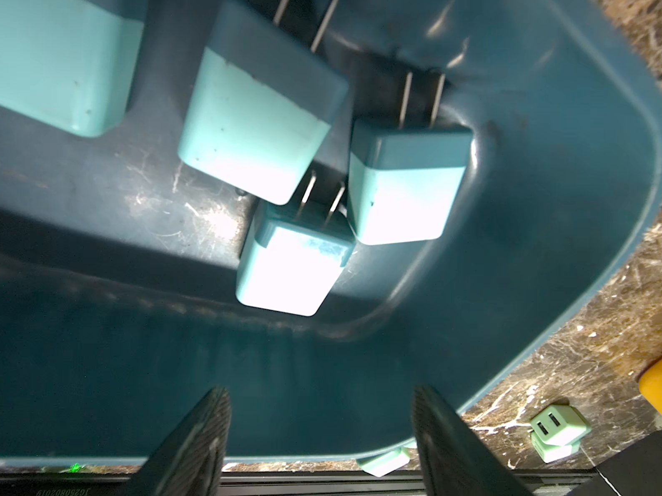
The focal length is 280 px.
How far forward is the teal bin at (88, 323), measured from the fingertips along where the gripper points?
Depth-wise, along the approach, the teal bin at (88, 323) lies in front of the fingers by 0.031 m.
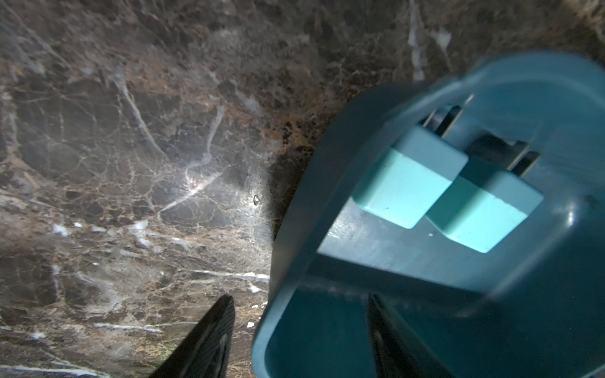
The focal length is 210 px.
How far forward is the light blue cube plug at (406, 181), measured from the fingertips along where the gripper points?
Depth-wise, along the approach, the light blue cube plug at (406, 181) lies in front of the fingers by 0.029 m.
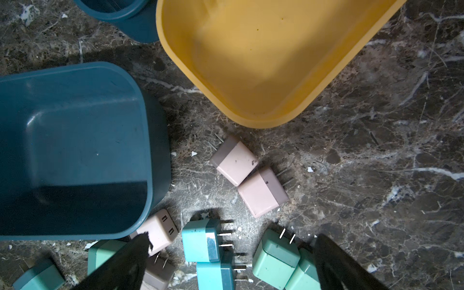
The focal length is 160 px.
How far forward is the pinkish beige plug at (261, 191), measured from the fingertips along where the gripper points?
Depth-wise, along the approach, the pinkish beige plug at (261, 191) lies in front of the fingers by 0.080 m.
